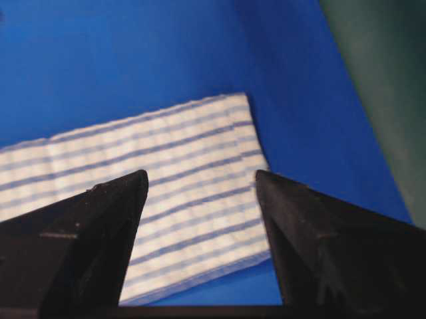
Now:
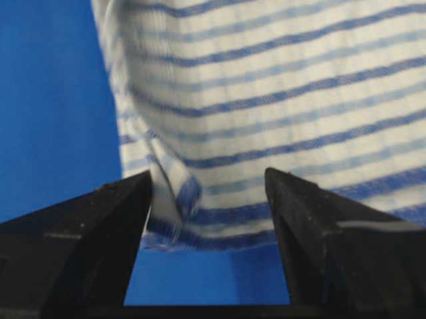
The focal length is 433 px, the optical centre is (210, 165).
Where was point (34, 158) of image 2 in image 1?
out of view
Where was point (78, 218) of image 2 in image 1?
on the gripper
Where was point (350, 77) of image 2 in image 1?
out of view
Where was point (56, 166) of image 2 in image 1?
out of view
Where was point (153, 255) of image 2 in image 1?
out of view
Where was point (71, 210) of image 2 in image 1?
on the gripper
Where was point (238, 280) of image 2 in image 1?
out of view
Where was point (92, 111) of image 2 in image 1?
out of view
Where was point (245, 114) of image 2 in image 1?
out of view
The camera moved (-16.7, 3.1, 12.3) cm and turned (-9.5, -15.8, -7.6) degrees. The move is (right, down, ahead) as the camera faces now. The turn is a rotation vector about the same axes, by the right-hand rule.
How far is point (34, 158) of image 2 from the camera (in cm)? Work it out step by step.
Same point in image 1: out of view, so can't triangulate
Estimated depth ≈ 22.2 cm
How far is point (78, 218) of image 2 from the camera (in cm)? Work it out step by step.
Same point in image 1: it moves with the camera, so can't triangulate
Estimated depth ≈ 9.6 cm
